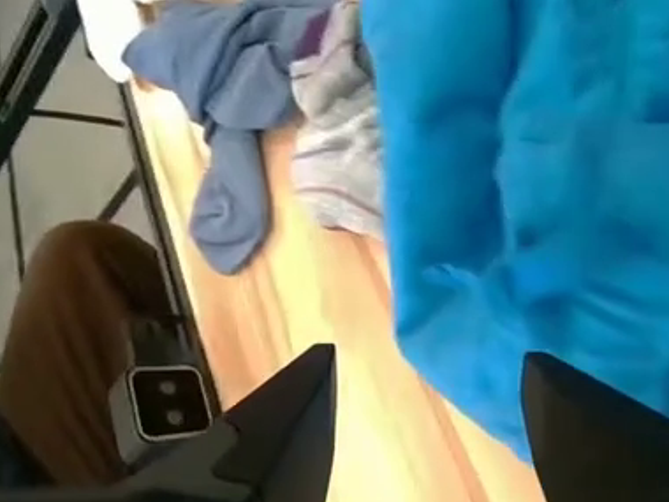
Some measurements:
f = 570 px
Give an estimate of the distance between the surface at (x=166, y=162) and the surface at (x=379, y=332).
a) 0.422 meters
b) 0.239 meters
b
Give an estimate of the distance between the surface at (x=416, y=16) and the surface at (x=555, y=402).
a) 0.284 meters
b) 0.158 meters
b
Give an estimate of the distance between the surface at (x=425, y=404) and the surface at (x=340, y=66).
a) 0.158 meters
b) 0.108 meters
a
